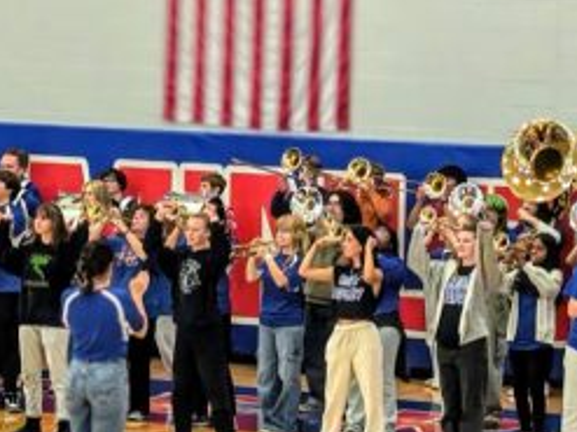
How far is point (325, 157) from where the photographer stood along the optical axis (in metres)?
23.2

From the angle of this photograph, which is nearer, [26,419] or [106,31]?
[26,419]

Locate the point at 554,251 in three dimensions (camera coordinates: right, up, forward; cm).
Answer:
(204, -27, 1994)

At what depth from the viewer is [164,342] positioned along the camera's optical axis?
20.9m

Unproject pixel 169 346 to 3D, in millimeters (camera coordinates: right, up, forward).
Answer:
(-961, -1055, 20952)

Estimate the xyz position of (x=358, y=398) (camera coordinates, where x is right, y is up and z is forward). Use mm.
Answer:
(523, -1359, 19407)

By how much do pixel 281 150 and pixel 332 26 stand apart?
120 centimetres

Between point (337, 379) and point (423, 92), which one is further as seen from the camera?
point (423, 92)

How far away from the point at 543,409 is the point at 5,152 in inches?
269

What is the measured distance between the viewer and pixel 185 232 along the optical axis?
61.0 feet

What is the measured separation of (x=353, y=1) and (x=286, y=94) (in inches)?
41.4

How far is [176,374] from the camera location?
18.4 m

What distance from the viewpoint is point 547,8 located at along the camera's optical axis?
881 inches

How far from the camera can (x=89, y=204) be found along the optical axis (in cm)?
1878

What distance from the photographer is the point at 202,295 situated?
18194mm

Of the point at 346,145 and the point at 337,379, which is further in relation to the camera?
the point at 346,145

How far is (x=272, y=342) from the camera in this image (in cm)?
1925

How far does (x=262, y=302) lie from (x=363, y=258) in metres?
1.73

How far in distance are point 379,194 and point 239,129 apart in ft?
8.32

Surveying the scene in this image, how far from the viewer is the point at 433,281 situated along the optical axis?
20.9m

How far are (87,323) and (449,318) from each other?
3636mm
